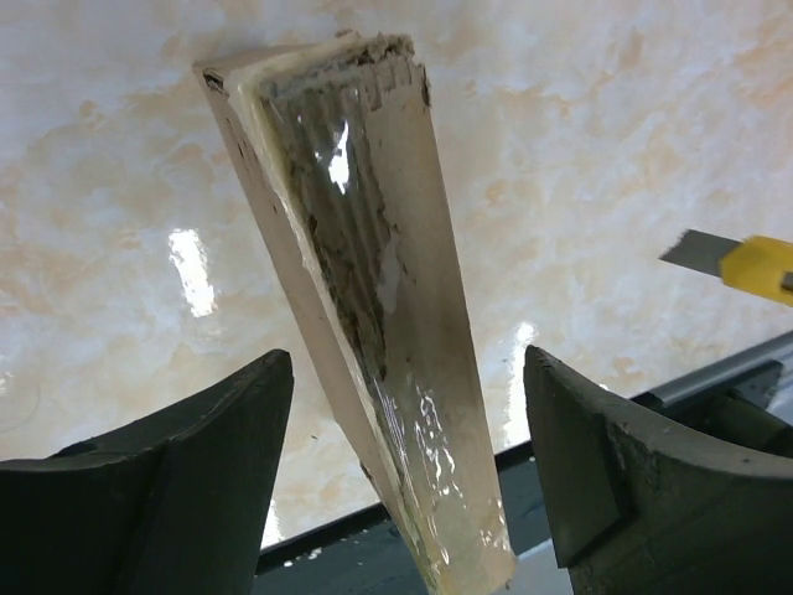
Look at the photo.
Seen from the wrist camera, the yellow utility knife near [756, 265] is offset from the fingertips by 116 mm right.
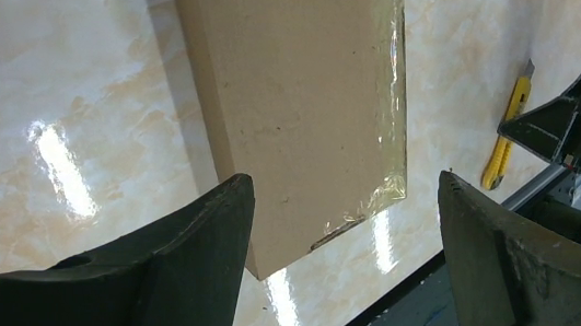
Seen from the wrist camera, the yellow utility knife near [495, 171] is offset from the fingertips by 167 mm right.
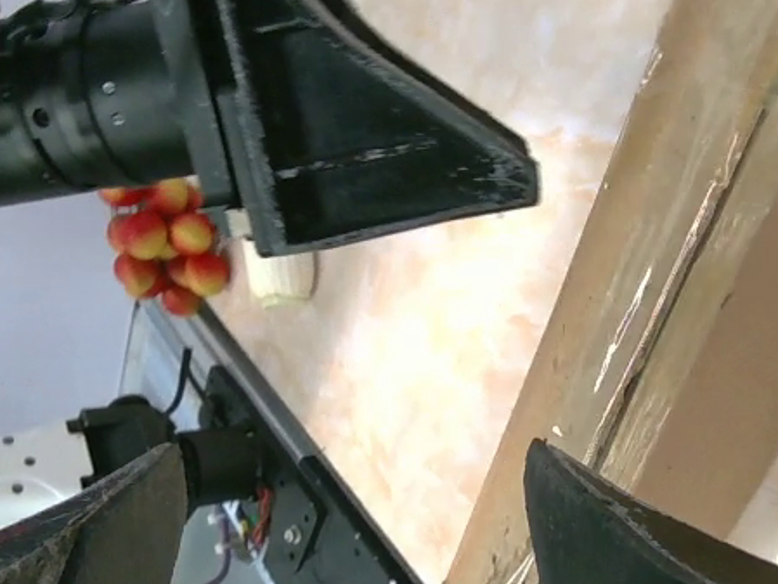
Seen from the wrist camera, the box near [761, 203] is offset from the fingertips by 99 mm right.
